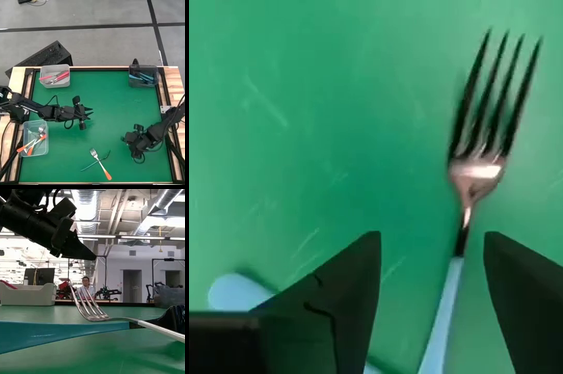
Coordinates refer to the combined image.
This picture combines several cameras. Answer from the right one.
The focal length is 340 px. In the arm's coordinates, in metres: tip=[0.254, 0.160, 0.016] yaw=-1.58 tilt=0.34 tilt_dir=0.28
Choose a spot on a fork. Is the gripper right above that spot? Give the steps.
Fork: pixel (482, 156)
Where the gripper would land: (437, 234)
Offset right in the image ≈ 0.017 m
Offset up in the image ≈ 0.030 m
Image right, in the arm's axes = (cos(yaw), sin(yaw)) = (cos(-1.58), sin(-1.58)) = (-0.009, -1.000)
Image up, in the arm's axes = (-sin(yaw), cos(yaw)) = (1.000, -0.009)
Move = offset right × image right + offset up × image up = 0.017 × (-0.009, -1.000) + 0.030 × (1.000, -0.009) = (0.030, -0.017) m
New position = tip + move = (0.254, 0.160) + (0.030, -0.017) = (0.284, 0.143) m
Length of the move = √(0.030² + (-0.017)²) = 0.034 m
Lined up (within 0.02 m)? 0.034 ≥ 0.02, so no
